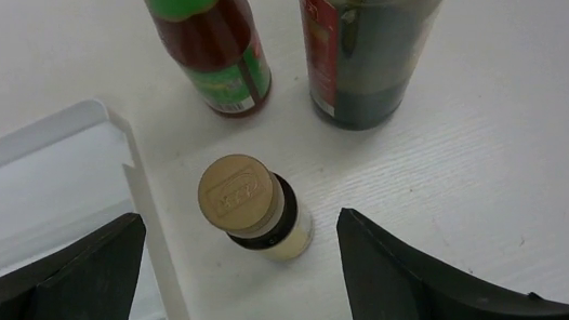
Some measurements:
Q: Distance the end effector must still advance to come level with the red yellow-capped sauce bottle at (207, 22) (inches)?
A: The forward offset of the red yellow-capped sauce bottle at (207, 22) from the gripper's fingertips along the gripper's axis is 4.0 in.
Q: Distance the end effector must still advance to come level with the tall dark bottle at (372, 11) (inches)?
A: The forward offset of the tall dark bottle at (372, 11) from the gripper's fingertips along the gripper's axis is 2.7 in.
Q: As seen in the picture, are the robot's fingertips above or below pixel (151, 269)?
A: In the picture, the robot's fingertips are above pixel (151, 269).
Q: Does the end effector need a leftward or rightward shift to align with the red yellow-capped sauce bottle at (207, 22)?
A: To center on the red yellow-capped sauce bottle at (207, 22), the arm must translate left.
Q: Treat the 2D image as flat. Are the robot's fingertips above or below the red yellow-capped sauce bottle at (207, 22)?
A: In the 2D image, the robot's fingertips are below the red yellow-capped sauce bottle at (207, 22).
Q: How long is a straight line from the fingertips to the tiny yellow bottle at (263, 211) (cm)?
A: From the fingertips, the distance to the tiny yellow bottle at (263, 211) comes to 0.9 cm.
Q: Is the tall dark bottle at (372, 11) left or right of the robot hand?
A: The tall dark bottle at (372, 11) is positioned to the gripper's right.
